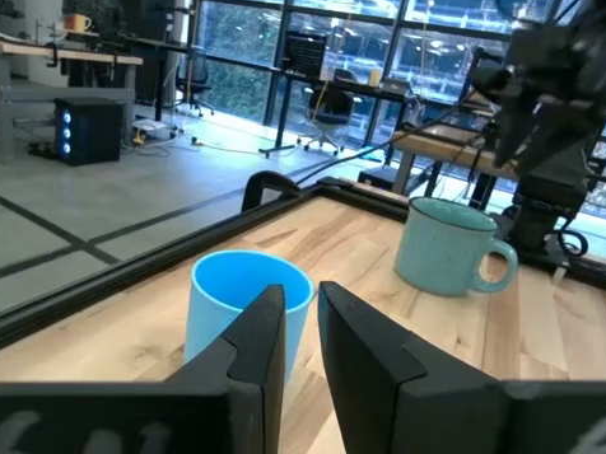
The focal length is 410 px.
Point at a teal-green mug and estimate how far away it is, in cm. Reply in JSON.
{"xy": [448, 239], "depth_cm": 48.6}
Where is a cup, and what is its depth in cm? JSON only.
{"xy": [233, 274], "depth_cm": 32.7}
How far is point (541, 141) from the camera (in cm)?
41.3
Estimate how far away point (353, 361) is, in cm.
7.6
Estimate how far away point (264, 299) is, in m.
0.10
